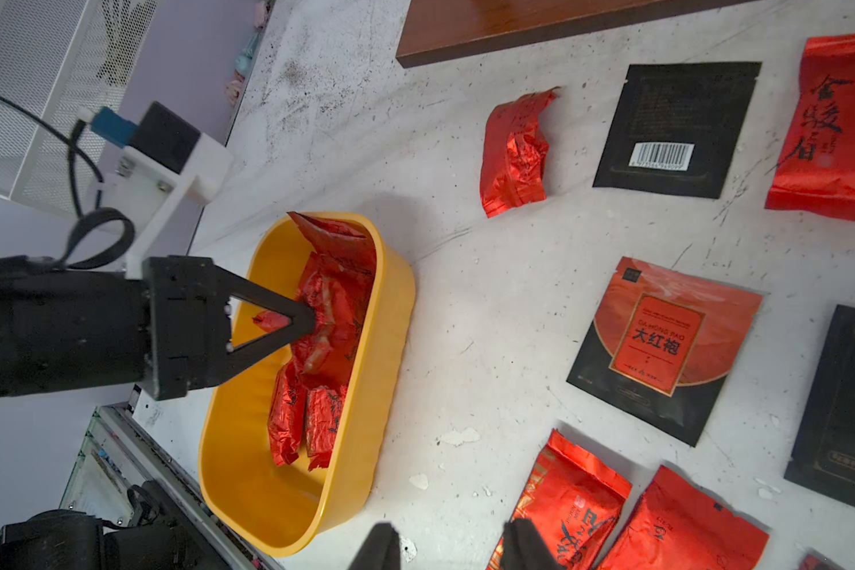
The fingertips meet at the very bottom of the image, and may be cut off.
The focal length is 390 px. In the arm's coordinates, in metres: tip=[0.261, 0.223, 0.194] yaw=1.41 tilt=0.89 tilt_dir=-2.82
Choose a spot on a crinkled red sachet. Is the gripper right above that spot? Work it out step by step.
Crinkled red sachet: pixel (517, 148)
Where the gripper would land: (585, 488)
Gap right in the image ≈ -0.024 m
Gap up in the image ≈ 0.216 m
Image right, in the arm's axes = (cos(yaw), sin(yaw)) = (cos(1.41), sin(1.41)) = (0.160, 0.987)
Image up, in the arm's axes = (-sin(yaw), cos(yaw)) = (-0.987, 0.160)
Move = gap right × image right + gap up × image up = -0.024 × (0.160, 0.987) + 0.216 × (-0.987, 0.160) = (-0.217, 0.011) m
Target = tip + move = (0.261, 0.223) + (-0.217, 0.011) = (0.044, 0.234) m
Length of the move = √((-0.217)² + 0.011²) = 0.217 m
Lined up (within 0.02 m)? 0.217 ≥ 0.02, so no
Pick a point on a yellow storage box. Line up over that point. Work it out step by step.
Yellow storage box: pixel (280, 504)
Where the gripper would land: (585, 488)
Gap right in the image ≈ -0.256 m
Gap up in the image ≈ -0.026 m
Image right, in the arm's axes = (cos(yaw), sin(yaw)) = (cos(1.41), sin(1.41)) = (0.160, 0.987)
Image up, in the arm's axes = (-sin(yaw), cos(yaw)) = (-0.987, 0.160)
Move = gap right × image right + gap up × image up = -0.256 × (0.160, 0.987) + (-0.026) × (-0.987, 0.160) = (-0.015, -0.257) m
Target = tip + move = (0.261, 0.223) + (-0.015, -0.257) = (0.246, -0.034) m
Length of the move = √((-0.015)² + (-0.257)²) = 0.257 m
Lined up before the move (within 0.02 m)? 0.257 ≥ 0.02, so no
